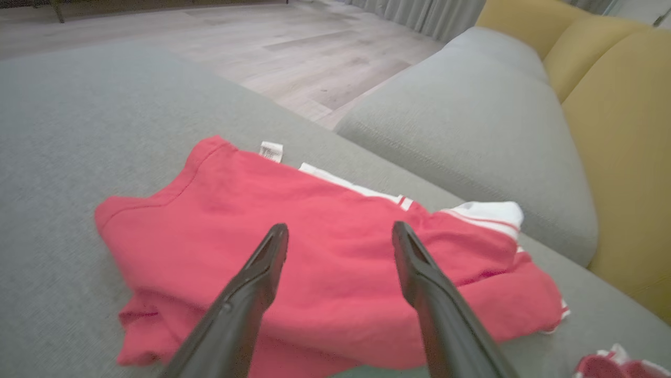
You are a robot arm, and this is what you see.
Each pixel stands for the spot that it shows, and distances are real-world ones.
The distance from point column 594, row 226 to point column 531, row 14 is 225 centimetres.
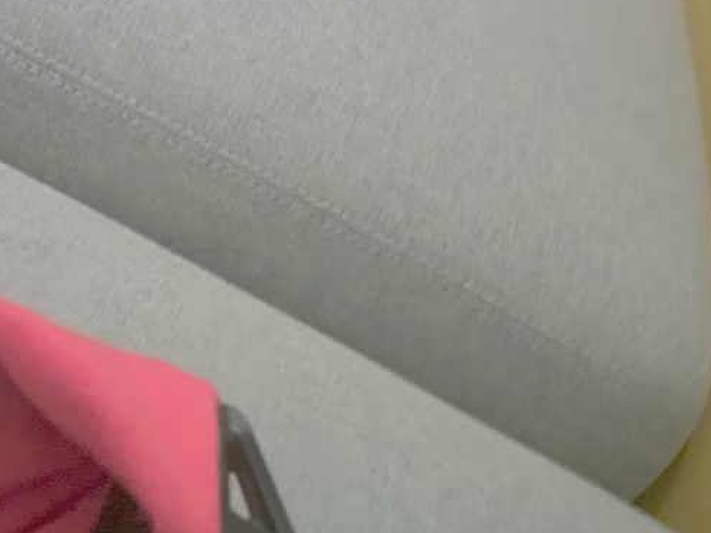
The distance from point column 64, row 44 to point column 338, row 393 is 23 centimetres.
